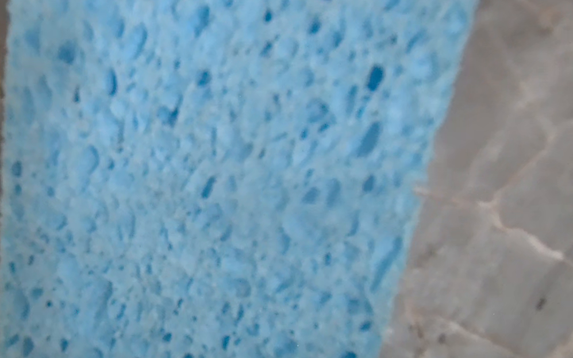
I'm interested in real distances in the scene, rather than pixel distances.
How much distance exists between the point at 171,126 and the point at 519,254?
0.082 m

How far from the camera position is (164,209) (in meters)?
0.067

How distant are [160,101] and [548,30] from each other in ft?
0.259

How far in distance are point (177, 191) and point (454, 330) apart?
0.073 m

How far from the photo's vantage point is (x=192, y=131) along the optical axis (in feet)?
0.226

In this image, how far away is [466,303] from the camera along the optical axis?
10.2cm

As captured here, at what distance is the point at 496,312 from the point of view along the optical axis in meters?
0.104

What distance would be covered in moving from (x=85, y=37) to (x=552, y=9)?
3.57 inches

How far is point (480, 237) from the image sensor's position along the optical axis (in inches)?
3.98

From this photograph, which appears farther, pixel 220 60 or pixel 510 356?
pixel 510 356

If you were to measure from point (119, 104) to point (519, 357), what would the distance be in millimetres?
106

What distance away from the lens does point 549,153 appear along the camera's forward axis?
103 millimetres

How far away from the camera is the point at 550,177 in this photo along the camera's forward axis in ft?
0.341

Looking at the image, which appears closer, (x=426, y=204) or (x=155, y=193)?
(x=155, y=193)

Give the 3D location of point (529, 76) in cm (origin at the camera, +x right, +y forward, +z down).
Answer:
(4.6, 10.0, -1.8)

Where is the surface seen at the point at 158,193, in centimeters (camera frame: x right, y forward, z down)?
(-2.3, 6.7, 0.2)

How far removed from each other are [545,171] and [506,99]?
0.057 feet

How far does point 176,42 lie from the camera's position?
6.8 centimetres

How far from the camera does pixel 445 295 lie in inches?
3.95

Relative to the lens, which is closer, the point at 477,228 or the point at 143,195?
the point at 143,195

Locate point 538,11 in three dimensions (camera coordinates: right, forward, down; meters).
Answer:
(0.046, 0.099, -0.029)
